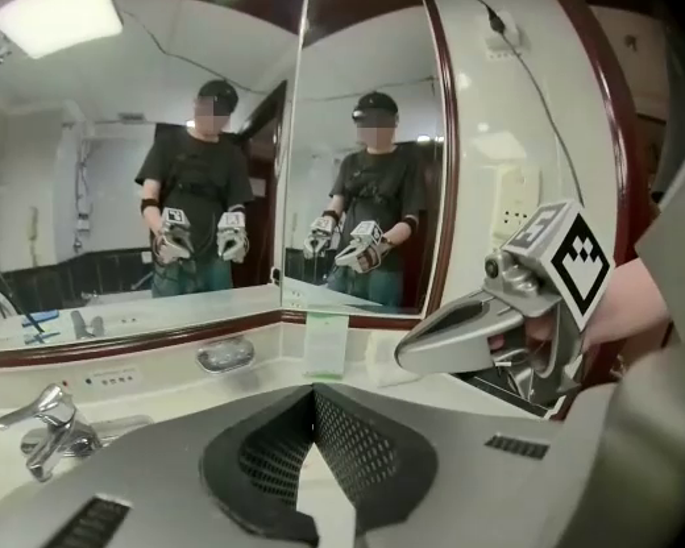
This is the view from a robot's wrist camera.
> Need depth of pixel column 427, row 115 from the camera. No need to be exact. Tell me briefly.
Depth: 40 centimetres.
> What is the depth value of pixel column 435, row 196? No need to be exact. Tell me briefly.
The depth is 44 centimetres.
> Please report the distance between the lens and pixel column 390, row 297. No need to be exact. Tell me briefly.
The depth is 47 centimetres.
> How far from the camera would you say pixel column 369, row 376 is? No need to be exact. Tell me briefly.
The camera is 43 centimetres from pixel column 369, row 376.
> Measure pixel column 490, row 241 to pixel column 369, row 376, straight line. No need to be exact. Tell me briefly.
Roughly 40 centimetres in a straight line.
> Where along the depth axis is pixel column 314, row 414, counting from the camera? No need to be exact. Tell me briefly.
The depth is 10 centimetres.
> Depth reading at pixel column 463, row 218? No need to be exact. Tell me briefly.
Pixel column 463, row 218 sits about 43 centimetres away.
> What's the depth to pixel column 490, row 241? No need to be exact. Tell me briefly.
Its depth is about 40 centimetres.
